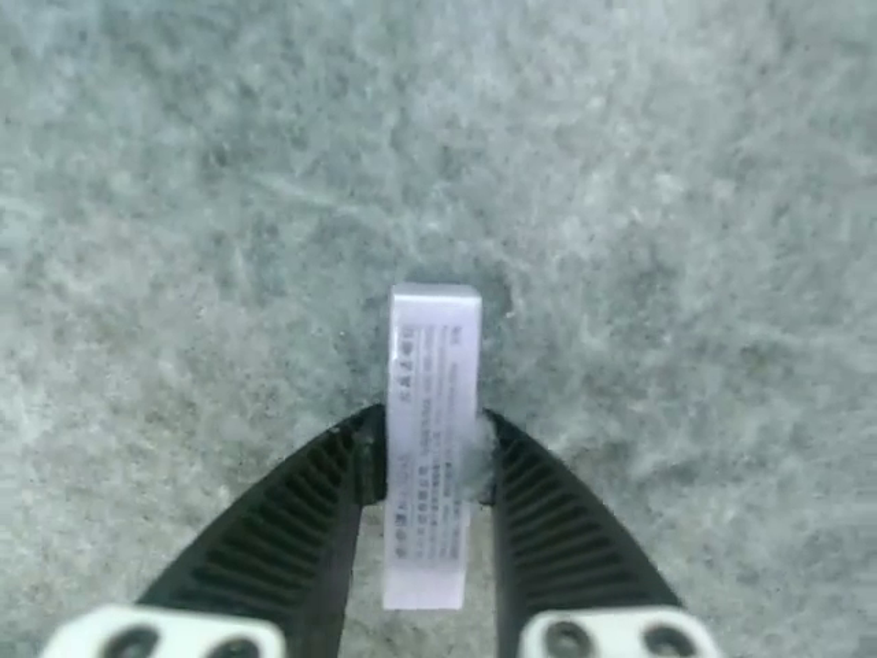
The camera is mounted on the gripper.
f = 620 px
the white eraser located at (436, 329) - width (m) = 0.015
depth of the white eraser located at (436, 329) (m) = 0.107
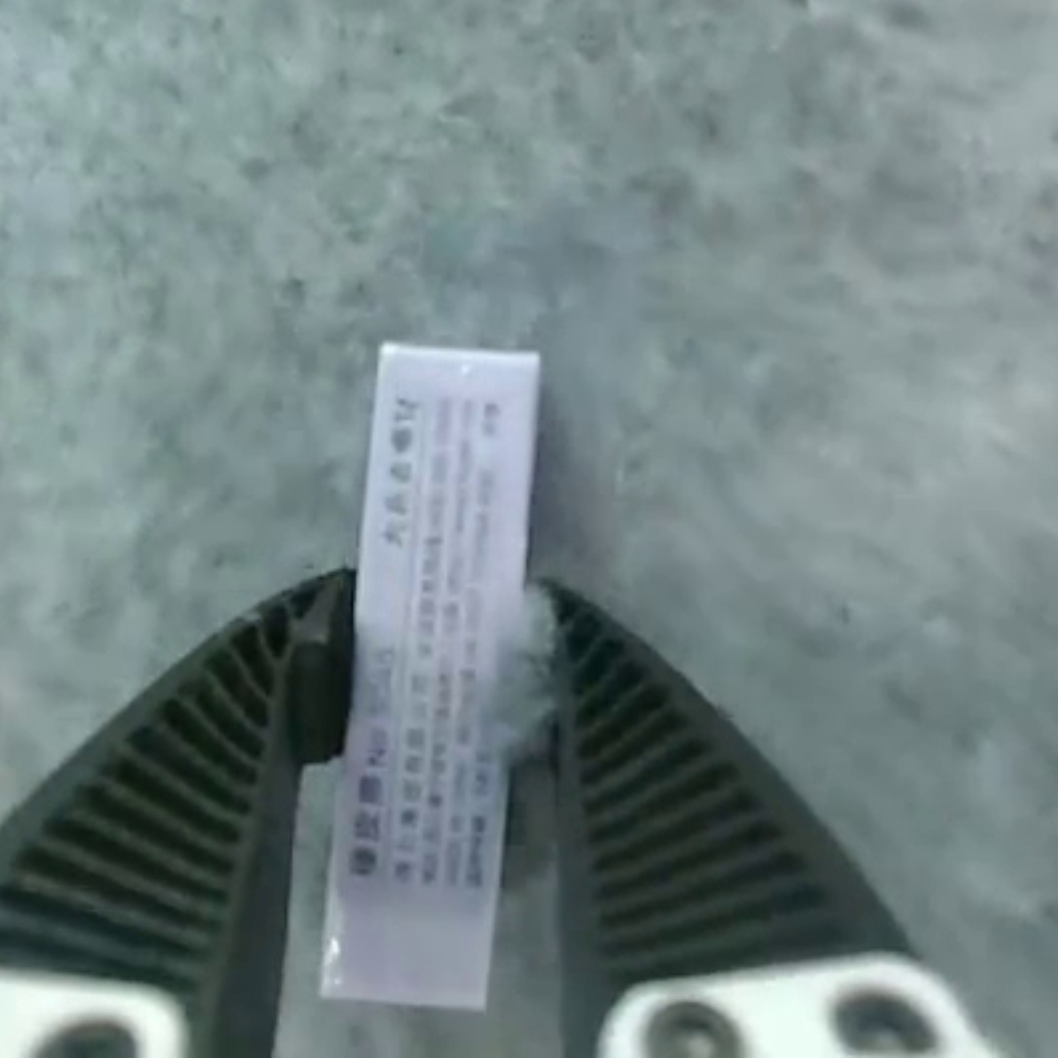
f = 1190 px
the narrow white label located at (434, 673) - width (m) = 0.017
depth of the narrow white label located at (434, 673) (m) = 0.123
